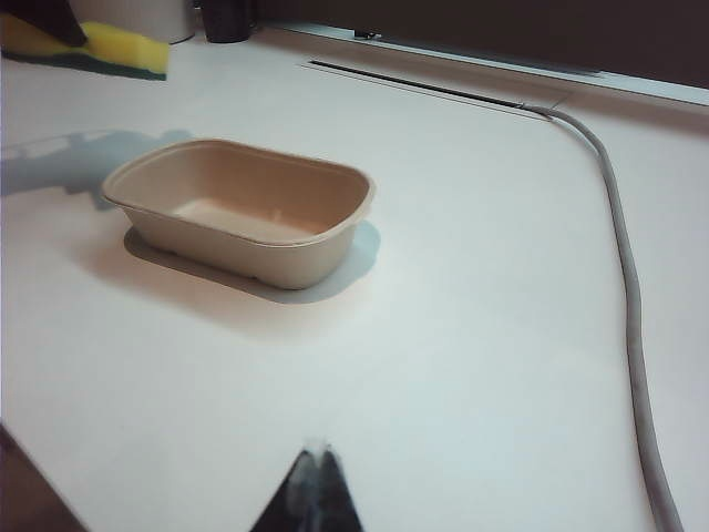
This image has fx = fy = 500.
Q: how much left or right till im lined up with the beige box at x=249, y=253
Tell me briefly.
A: 6.2 centimeters to the left, more or less.
Q: Does the TCP fall short of the beige box after 40 centimeters along its heading? Return a boolean.
A: false
